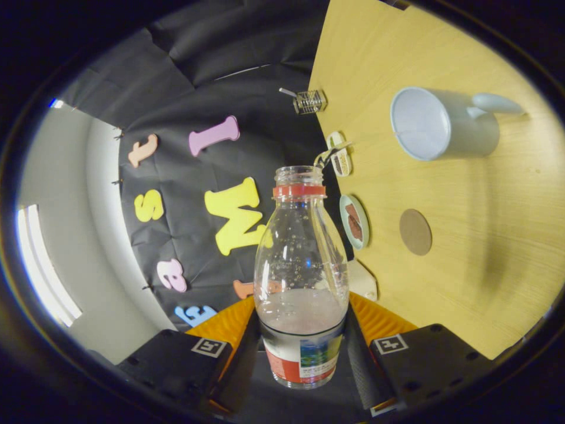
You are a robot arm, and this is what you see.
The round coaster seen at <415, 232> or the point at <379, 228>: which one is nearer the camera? the round coaster seen at <415, 232>
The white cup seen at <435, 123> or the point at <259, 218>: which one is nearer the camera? the white cup seen at <435, 123>
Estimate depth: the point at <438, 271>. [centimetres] around 23.1 centimetres
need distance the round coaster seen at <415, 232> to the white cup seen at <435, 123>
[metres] around 0.278 metres
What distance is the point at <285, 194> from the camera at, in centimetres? around 10.2 centimetres
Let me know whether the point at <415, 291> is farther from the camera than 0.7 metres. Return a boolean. false
